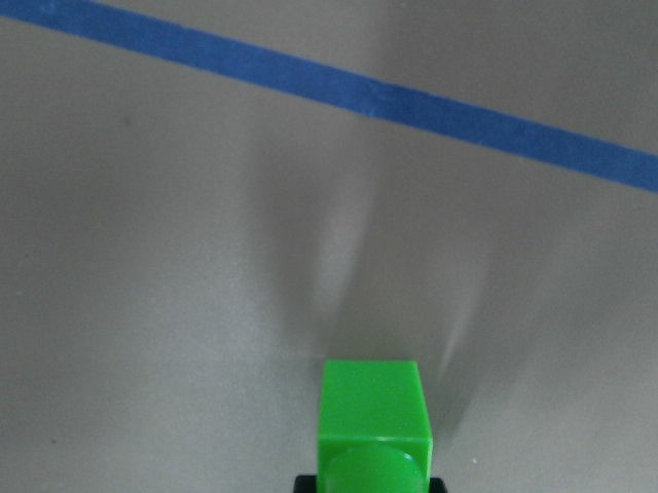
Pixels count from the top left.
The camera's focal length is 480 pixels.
Prompt: How far from the camera would you say pixel (630, 299) is?
Response: 0.153 m

Prompt: Depth of pixel (623, 455) from the viewer?
Response: 0.174 m

Prompt: How far is pixel (349, 338) from me, looking through this camera?
Response: 0.163 m

Prompt: Estimate depth: pixel (618, 173).
Response: 0.139 m

